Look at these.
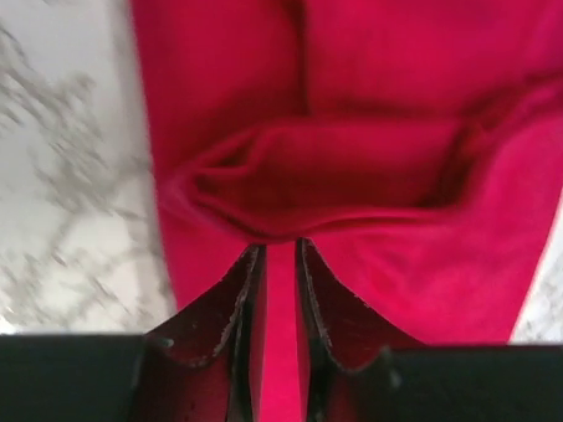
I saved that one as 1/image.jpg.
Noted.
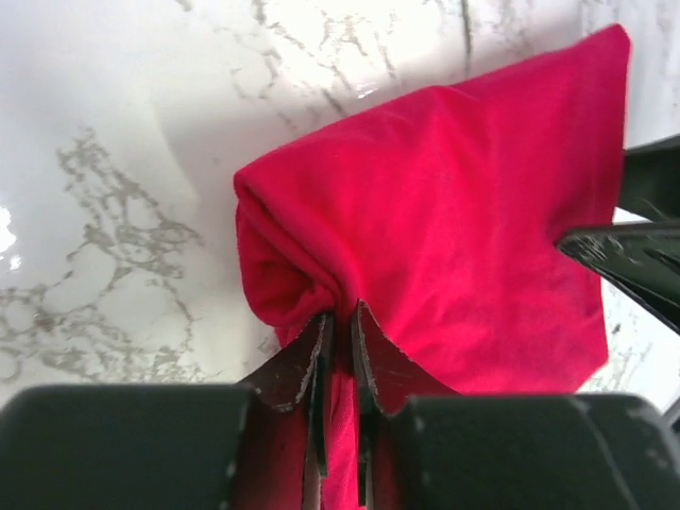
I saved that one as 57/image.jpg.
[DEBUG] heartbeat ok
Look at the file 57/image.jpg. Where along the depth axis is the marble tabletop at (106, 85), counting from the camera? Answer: about 116mm
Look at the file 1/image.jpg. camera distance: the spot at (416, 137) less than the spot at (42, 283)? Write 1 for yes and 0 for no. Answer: 0
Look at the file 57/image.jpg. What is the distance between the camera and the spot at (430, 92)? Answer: about 157mm
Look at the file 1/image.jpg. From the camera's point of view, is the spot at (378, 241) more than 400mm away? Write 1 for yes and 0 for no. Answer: 0
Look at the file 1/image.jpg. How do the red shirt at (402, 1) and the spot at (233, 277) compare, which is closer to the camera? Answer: the spot at (233, 277)
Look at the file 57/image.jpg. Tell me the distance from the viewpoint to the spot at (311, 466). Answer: about 85mm
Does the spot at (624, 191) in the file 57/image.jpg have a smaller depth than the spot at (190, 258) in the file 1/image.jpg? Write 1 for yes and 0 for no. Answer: 0
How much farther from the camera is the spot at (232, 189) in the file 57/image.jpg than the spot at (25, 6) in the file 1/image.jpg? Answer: 28mm
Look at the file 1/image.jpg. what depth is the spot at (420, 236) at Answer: about 213mm
